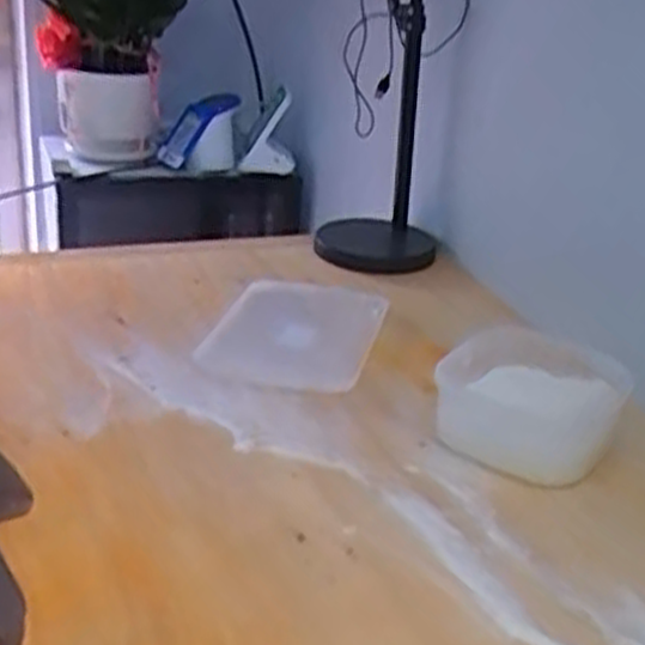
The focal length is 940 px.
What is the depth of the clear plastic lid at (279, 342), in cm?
100.5
